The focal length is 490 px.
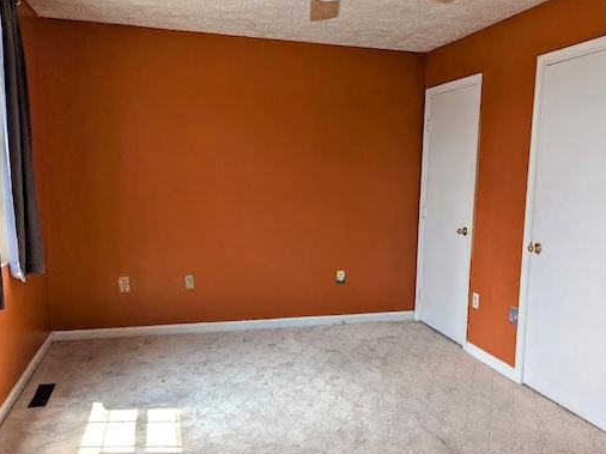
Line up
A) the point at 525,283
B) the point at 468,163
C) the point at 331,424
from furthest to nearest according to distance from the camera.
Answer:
1. the point at 468,163
2. the point at 525,283
3. the point at 331,424

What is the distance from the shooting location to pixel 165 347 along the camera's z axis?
12.3 ft

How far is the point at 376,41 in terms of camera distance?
161 inches

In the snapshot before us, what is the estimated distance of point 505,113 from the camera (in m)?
3.38

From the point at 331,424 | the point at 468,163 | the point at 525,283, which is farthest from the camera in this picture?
the point at 468,163

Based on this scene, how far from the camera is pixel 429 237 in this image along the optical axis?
14.4 ft

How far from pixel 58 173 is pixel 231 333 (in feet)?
6.04

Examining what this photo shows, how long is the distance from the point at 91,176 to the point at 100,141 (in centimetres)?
27

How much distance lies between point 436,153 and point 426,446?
2568 millimetres

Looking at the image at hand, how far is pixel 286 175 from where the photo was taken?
4.22 meters

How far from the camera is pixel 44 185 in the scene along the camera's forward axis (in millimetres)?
3731

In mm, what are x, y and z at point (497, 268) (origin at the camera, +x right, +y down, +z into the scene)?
(1364, 296, 3459)

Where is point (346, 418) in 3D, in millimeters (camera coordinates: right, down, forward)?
(244, 1073, 2723)

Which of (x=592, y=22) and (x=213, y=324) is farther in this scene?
(x=213, y=324)

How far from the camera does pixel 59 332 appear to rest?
3.87 m

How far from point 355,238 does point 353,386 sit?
1612mm

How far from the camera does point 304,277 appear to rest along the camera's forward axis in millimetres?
4344

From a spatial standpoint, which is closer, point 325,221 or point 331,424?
point 331,424

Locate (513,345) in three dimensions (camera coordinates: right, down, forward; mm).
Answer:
(1417, 801, 3306)

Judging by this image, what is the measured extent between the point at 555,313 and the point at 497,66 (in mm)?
1716

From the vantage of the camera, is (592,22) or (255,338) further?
(255,338)

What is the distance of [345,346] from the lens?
152 inches

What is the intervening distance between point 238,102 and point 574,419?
3.21 m
